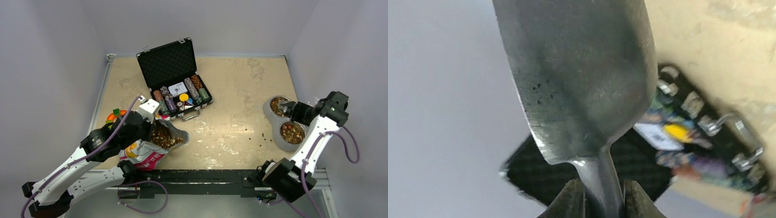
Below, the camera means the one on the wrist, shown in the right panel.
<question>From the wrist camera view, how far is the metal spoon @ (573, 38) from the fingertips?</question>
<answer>Approximately 2.9 inches</answer>
